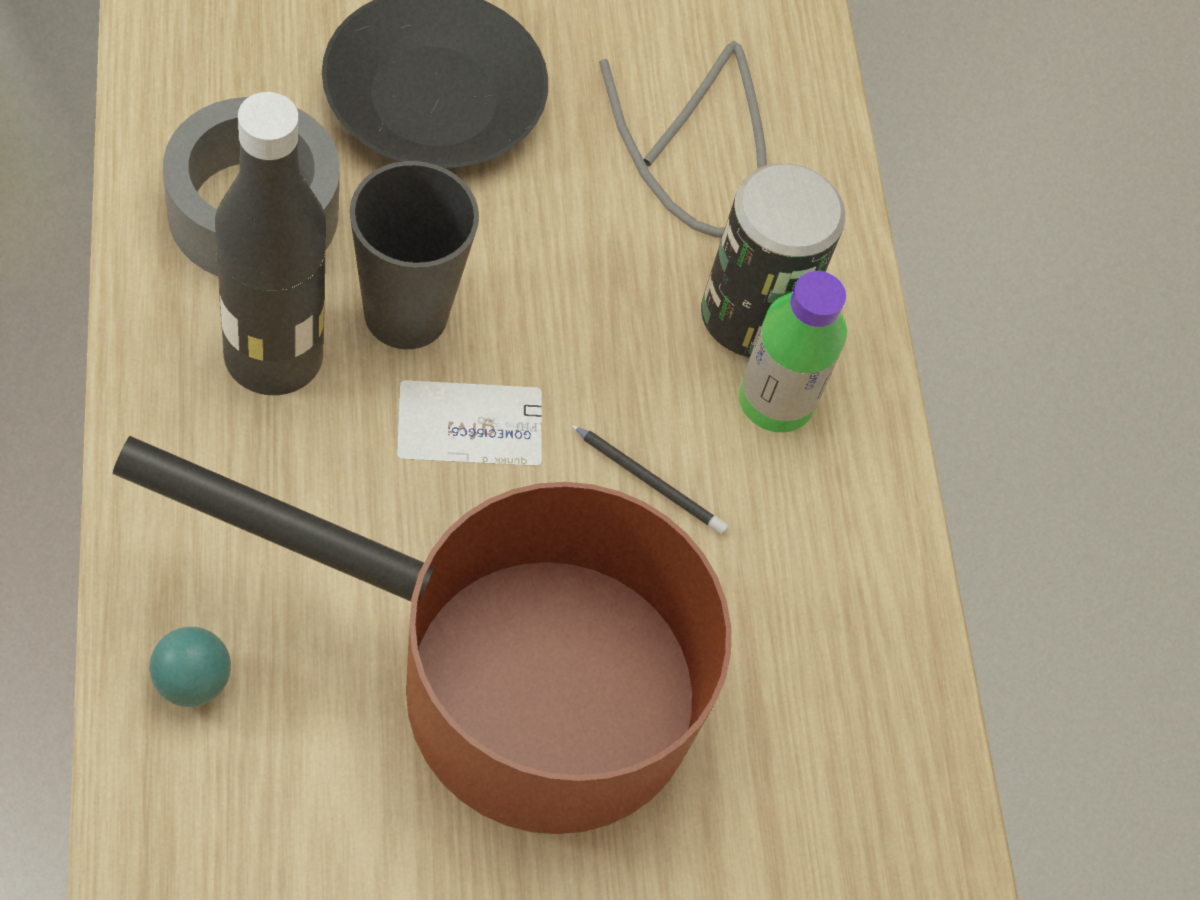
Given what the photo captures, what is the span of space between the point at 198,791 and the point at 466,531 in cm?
20.1

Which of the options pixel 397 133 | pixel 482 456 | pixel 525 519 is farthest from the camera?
pixel 397 133

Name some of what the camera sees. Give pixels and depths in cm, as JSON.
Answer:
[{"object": "plate", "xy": [435, 80], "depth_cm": 132.2}]

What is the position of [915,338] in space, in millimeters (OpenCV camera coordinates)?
(323, -114, 2047)

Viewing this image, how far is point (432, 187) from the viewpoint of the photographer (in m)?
1.174

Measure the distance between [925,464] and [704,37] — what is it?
0.350m

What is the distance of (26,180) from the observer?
1.998 m

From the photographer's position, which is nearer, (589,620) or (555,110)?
(589,620)

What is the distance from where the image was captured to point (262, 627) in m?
1.126

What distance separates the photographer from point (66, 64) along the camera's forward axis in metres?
2.073

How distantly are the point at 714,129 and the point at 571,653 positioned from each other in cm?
39.7

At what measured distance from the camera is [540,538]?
1136 millimetres

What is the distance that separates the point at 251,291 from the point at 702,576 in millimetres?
293

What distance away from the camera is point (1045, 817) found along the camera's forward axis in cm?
181.4

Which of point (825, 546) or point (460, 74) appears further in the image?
point (460, 74)

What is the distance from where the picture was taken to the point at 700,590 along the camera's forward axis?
3.585ft

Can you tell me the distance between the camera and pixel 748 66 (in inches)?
53.65

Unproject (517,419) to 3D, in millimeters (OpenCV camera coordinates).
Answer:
(-50, -18, 1211)
